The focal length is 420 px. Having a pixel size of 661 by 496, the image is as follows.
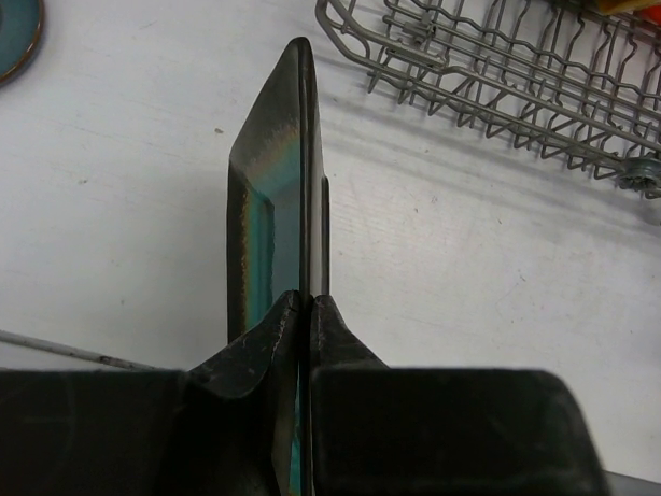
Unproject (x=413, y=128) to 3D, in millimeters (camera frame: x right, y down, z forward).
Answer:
(76, -109, 389)

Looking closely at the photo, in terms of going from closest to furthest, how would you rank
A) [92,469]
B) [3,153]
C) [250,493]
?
1. [92,469]
2. [250,493]
3. [3,153]

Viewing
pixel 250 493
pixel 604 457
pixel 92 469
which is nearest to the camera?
pixel 92 469

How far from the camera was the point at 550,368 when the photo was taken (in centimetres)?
39.5

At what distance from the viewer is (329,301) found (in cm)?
13.1

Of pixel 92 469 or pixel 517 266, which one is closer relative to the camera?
pixel 92 469

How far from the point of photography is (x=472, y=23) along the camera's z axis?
390mm

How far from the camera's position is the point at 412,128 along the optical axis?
15.30 inches

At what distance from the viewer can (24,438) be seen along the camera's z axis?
3.0 centimetres

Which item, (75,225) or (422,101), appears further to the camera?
(422,101)

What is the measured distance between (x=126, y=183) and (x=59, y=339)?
140 millimetres

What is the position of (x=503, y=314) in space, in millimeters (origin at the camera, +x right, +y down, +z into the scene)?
(160, 62, 391)

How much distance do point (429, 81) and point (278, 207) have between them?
0.906ft

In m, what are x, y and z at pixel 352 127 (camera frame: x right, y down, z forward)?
(0.020, -0.108, 0.381)

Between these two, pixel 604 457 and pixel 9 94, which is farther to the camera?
pixel 604 457

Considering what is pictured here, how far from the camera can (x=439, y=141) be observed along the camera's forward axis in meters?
0.39

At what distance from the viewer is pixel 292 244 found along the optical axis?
15.6 cm

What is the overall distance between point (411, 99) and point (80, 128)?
28.7cm

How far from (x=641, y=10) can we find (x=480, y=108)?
208mm

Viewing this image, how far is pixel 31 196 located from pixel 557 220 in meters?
0.47

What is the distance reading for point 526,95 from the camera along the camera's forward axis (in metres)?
0.31

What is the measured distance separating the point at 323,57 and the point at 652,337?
1.354ft

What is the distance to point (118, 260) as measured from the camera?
1.143 ft
